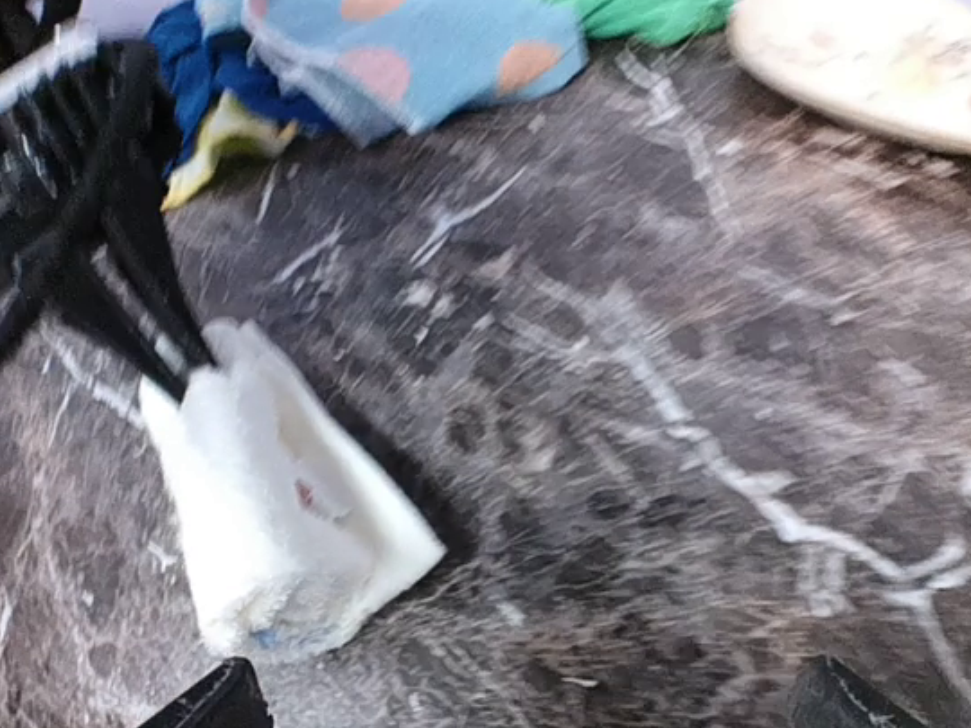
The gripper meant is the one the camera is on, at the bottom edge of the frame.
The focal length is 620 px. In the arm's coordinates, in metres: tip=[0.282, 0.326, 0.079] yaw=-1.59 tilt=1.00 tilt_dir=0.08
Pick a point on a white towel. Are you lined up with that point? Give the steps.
White towel: at (301, 536)
Going straight down, the gripper lands at: (574, 711)
Offset right in the image ≈ -0.067 m
Offset up in the image ≈ 0.042 m
Image right, in the arm's axes = (cos(yaw), sin(yaw)) = (cos(-1.59), sin(-1.59)) = (-0.019, -1.000)
Image up, in the arm's axes = (-sin(yaw), cos(yaw)) = (1.000, -0.019)
Move = offset right × image right + offset up × image up = -0.067 × (-0.019, -1.000) + 0.042 × (1.000, -0.019) = (0.043, 0.066) m
Target = tip + move = (0.282, 0.326) + (0.043, 0.066) = (0.325, 0.392) m
Distance to move = √(0.043² + 0.066²) = 0.079 m
Lined up (within 0.02 m)? 0.079 ≥ 0.02, so no
